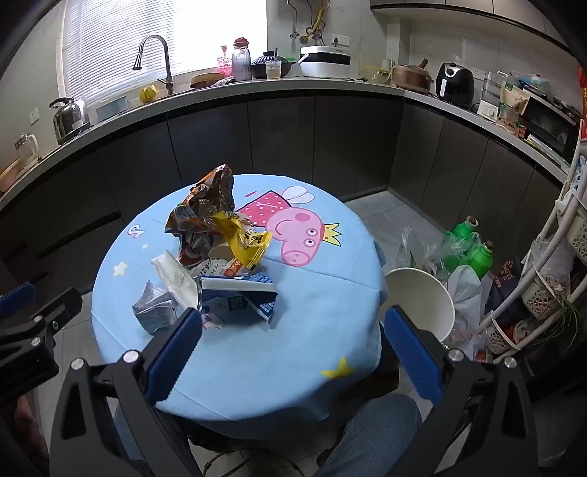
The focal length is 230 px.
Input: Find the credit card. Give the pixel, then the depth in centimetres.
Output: I don't see the credit card anywhere in the frame.
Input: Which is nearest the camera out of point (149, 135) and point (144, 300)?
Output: point (144, 300)
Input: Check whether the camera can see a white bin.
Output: yes
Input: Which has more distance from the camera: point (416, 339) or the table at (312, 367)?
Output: the table at (312, 367)
